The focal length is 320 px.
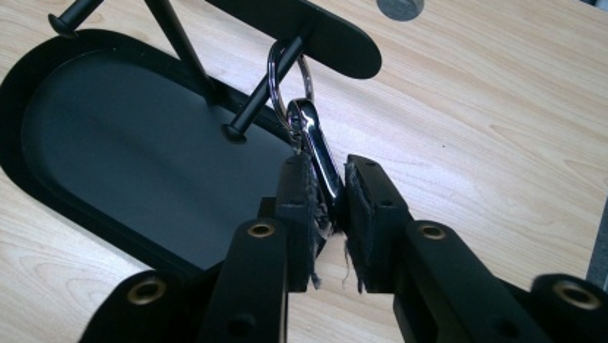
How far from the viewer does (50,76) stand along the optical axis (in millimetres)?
288

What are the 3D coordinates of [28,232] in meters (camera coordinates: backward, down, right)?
(-0.267, 0.052, -0.234)

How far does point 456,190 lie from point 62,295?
34.9 cm

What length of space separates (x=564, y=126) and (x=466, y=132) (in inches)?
3.84

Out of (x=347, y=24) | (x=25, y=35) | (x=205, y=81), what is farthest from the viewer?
(x=25, y=35)

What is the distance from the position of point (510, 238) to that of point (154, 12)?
323mm

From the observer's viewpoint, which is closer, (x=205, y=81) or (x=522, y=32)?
(x=205, y=81)

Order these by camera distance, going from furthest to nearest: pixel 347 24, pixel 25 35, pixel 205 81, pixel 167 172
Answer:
pixel 25 35
pixel 167 172
pixel 205 81
pixel 347 24

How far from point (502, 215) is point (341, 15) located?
245mm

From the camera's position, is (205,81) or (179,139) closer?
(205,81)

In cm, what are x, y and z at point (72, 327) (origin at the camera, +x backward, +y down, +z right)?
(-25.4, 12.6, -18.7)

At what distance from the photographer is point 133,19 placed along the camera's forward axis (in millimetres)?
309

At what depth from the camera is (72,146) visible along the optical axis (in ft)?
0.926

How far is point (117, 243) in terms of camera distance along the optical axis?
0.874 feet

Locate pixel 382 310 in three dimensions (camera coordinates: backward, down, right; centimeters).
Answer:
(-26.5, 11.6, 6.5)

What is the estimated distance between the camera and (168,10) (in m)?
0.175

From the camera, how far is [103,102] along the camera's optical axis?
0.290m

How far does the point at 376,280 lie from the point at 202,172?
231 mm

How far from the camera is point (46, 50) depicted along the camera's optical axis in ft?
0.885

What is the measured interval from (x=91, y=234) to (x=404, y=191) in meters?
0.274

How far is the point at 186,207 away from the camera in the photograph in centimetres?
27.5

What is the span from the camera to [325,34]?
3.77 inches

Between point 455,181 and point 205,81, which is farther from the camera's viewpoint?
point 455,181
